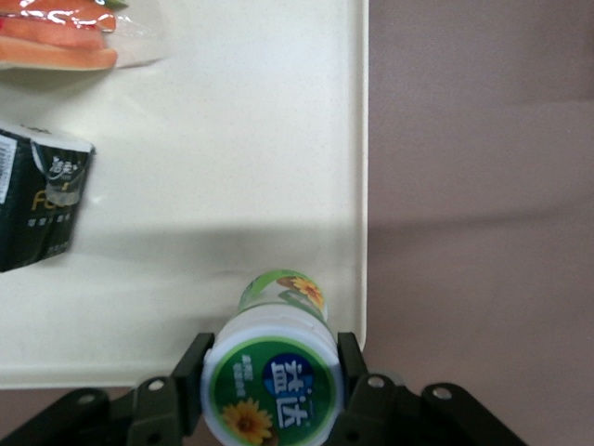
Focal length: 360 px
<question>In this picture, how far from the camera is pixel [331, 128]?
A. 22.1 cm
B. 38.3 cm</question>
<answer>A</answer>
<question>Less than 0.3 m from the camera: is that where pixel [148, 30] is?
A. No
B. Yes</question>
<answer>B</answer>
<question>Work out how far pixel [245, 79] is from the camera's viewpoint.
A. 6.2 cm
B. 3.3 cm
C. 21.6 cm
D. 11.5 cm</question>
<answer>C</answer>
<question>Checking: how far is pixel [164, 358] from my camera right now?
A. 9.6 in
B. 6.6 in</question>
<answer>A</answer>
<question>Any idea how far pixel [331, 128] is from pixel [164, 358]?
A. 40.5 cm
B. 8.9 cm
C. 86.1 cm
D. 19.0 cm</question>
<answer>D</answer>
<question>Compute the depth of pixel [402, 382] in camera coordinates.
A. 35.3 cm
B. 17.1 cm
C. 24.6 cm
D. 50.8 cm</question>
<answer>C</answer>
